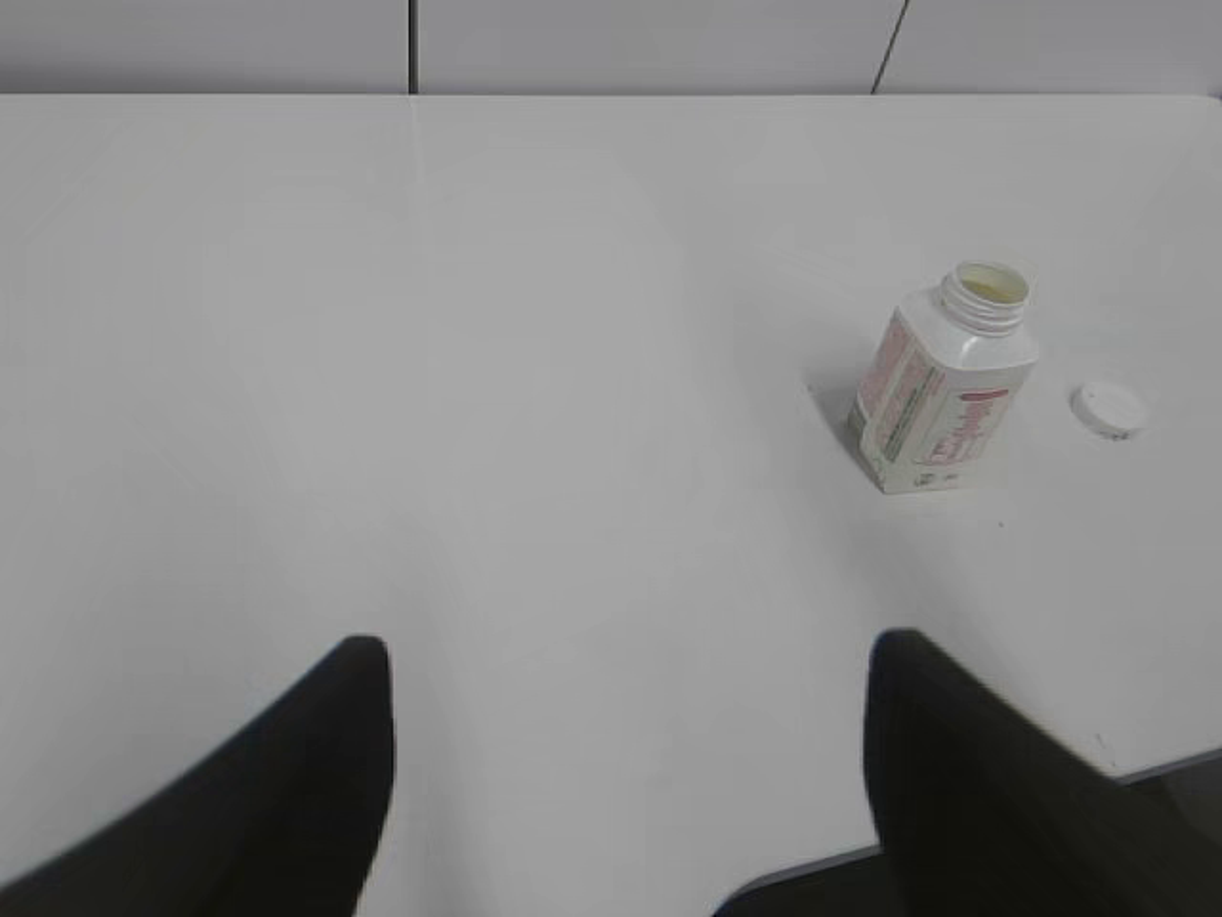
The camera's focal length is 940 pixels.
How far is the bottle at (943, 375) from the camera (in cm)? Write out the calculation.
True size ≈ 10.4 cm
Opposite edges: (881, 487), (1005, 265)
Size in the image = sqrt((1005 - 881)^2 + (487 - 265)^2) = 254 px
Depth = focal length * true size / size in the image = 940 * 10.4 / 254 = 38.5 cm
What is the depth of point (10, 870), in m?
0.274
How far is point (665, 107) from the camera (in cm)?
64.3
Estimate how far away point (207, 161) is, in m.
0.535
